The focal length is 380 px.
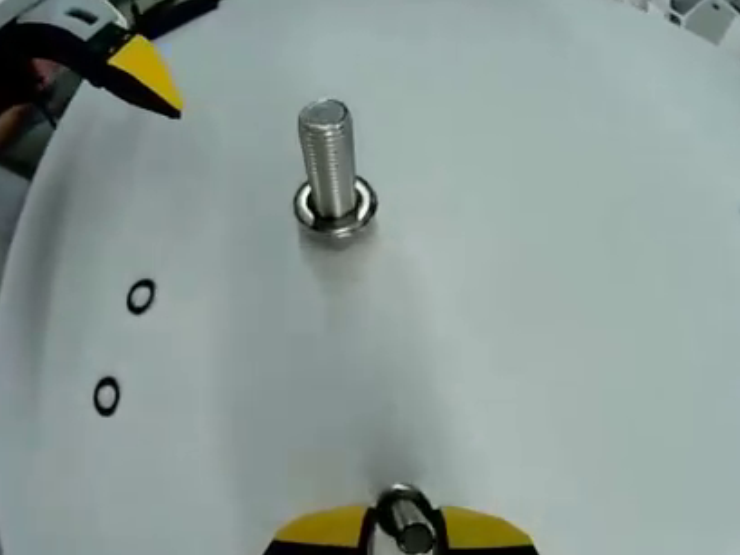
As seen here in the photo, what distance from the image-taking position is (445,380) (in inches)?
5.81

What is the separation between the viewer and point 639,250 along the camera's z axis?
0.585 ft

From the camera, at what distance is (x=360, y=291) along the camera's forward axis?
0.545 feet

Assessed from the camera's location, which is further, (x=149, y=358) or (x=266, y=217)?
(x=266, y=217)

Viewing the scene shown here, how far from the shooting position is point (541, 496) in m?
0.12

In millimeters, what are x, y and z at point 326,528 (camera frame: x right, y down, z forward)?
(-11, 60, 78)

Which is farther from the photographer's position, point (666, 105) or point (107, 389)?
point (666, 105)

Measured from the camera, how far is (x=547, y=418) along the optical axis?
0.455 feet

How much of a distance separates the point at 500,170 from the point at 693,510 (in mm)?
211

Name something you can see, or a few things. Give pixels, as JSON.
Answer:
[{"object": "small bolt", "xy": [409, 523]}]

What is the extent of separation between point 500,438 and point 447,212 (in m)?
0.11

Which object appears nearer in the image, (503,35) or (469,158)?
(469,158)

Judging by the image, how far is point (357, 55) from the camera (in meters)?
0.26

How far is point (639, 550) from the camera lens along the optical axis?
106 mm

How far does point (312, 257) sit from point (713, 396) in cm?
22.5

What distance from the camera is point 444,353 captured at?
0.15m

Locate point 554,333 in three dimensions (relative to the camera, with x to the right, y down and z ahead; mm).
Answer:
(82, 23, 156)

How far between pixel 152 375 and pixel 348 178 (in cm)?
12.1
